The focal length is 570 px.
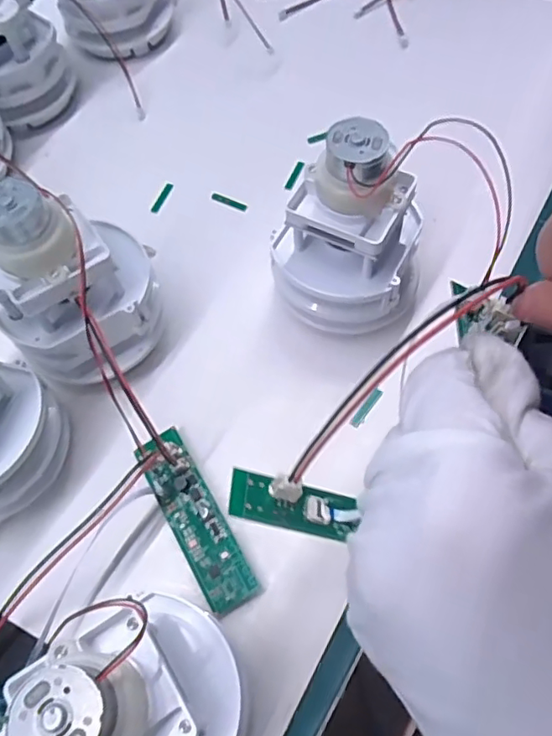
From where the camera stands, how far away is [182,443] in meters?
0.25

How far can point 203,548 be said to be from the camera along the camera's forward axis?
0.23 metres

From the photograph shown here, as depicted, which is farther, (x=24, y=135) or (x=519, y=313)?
(x=24, y=135)

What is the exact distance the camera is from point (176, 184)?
34.2cm

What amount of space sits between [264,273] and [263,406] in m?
0.08

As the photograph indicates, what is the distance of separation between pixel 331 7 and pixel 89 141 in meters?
0.19

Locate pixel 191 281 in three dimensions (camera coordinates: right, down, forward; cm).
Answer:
(-4.3, -4.3, 30.9)

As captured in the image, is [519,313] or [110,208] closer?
[519,313]

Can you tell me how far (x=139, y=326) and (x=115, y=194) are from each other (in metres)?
0.11

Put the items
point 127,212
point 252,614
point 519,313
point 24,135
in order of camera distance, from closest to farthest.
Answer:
point 519,313 → point 252,614 → point 127,212 → point 24,135

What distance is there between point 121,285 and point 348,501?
141mm

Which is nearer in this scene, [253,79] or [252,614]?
[252,614]

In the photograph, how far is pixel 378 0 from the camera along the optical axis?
407 millimetres

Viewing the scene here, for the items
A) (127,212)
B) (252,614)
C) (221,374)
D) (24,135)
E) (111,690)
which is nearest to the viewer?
(111,690)

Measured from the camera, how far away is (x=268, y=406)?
0.27 m

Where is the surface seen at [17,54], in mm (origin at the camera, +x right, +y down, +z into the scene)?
(-141, -169, 344)

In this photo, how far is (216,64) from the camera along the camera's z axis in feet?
1.27

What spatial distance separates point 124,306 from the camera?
253 mm

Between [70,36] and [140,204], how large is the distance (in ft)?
0.47

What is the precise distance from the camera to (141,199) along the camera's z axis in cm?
33.6

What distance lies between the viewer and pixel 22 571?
0.24m

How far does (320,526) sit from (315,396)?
0.10m

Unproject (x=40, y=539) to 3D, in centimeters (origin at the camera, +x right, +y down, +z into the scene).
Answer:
(-10.2, 7.6, 24.6)
